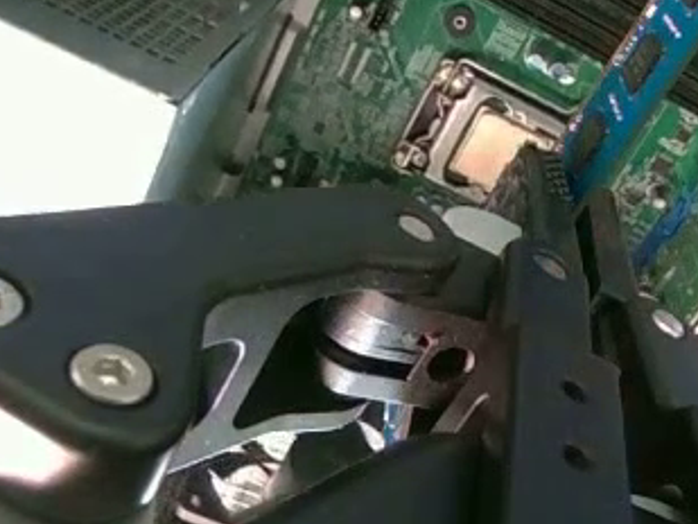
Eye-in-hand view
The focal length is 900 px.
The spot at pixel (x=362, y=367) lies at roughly 4.6 inches from the camera.
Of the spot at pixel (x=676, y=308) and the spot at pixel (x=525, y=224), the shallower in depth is the spot at pixel (x=525, y=224).
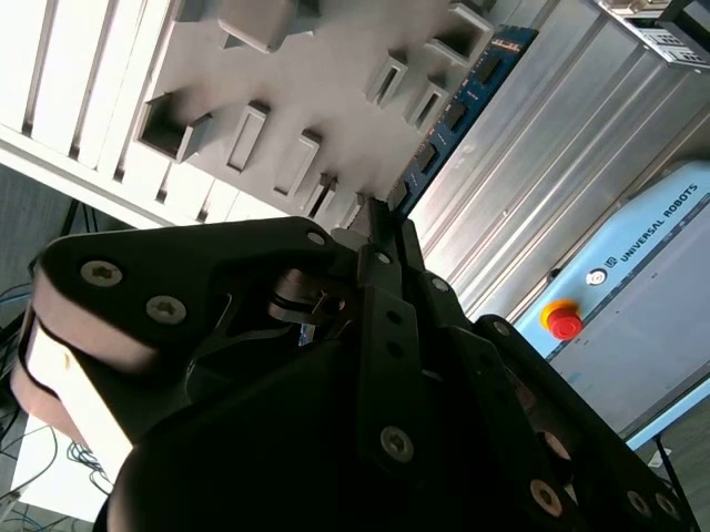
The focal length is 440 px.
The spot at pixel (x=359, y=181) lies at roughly 14.9 inches from the camera.
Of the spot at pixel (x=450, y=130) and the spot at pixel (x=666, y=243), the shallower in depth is the spot at pixel (x=450, y=130).
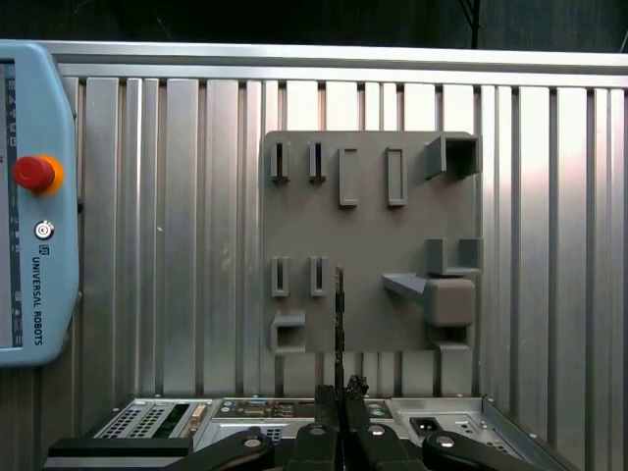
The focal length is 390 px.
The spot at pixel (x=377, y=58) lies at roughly 15.1 inches from the camera.
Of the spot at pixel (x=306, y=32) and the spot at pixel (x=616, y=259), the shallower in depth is the spot at pixel (x=616, y=259).
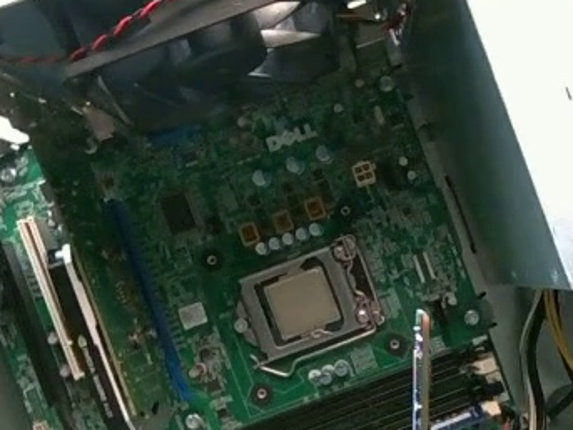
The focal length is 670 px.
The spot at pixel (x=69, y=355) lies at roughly 13.6 inches from the camera.
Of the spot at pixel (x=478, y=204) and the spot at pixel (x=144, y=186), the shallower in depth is the spot at pixel (x=478, y=204).
